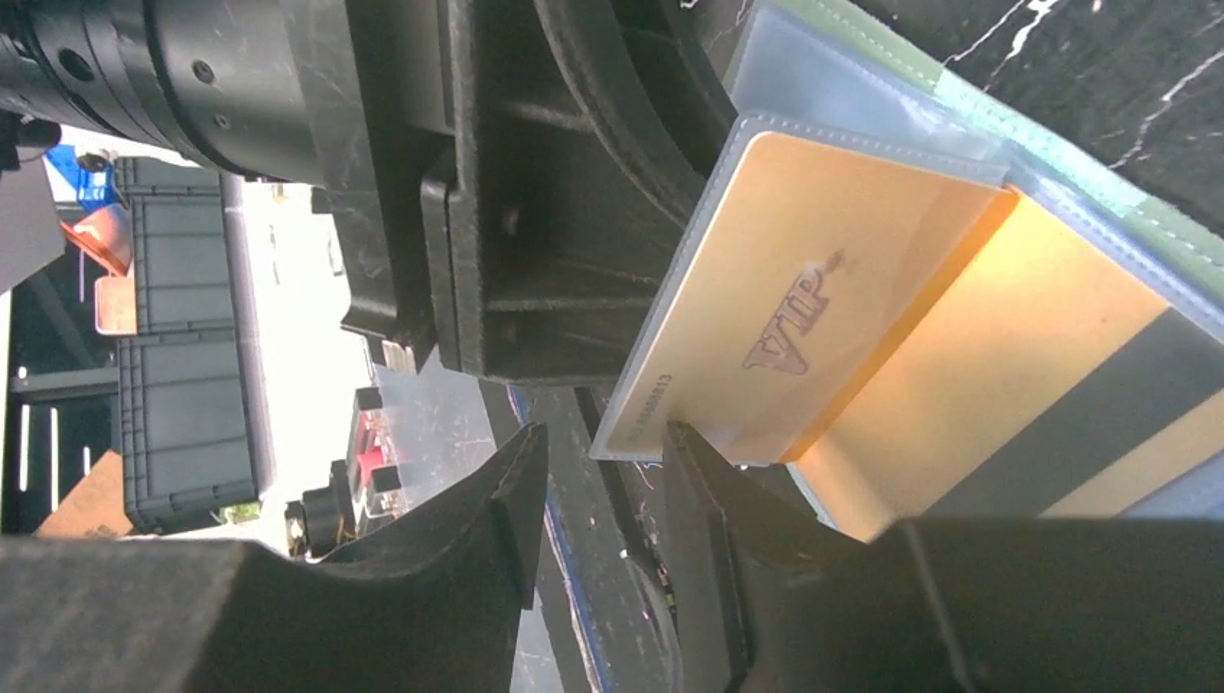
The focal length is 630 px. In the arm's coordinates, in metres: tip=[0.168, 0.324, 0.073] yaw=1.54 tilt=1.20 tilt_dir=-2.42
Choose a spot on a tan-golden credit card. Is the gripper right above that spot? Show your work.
Tan-golden credit card: at (839, 212)
Where the gripper would land: (780, 406)
Error right in the image ≈ 0.052 m
Error up in the image ≈ 0.048 m
Image right, in the arm's axes = (cos(yaw), sin(yaw)) = (cos(1.54), sin(1.54)) = (0.031, 1.000)
Image up, in the arm's axes = (-sin(yaw), cos(yaw)) = (-1.000, 0.031)
Move = error right * image right + error up * image up = 0.052 * (0.031, 1.000) + 0.048 * (-1.000, 0.031) = (-0.046, 0.053) m
Goal = tip + move = (0.168, 0.324) + (-0.046, 0.053) = (0.122, 0.377) m
Length of the move = sqrt((-0.046)^2 + 0.053^2) = 0.070 m
Lined up (within 0.02 m)? 0.070 >= 0.02, so no
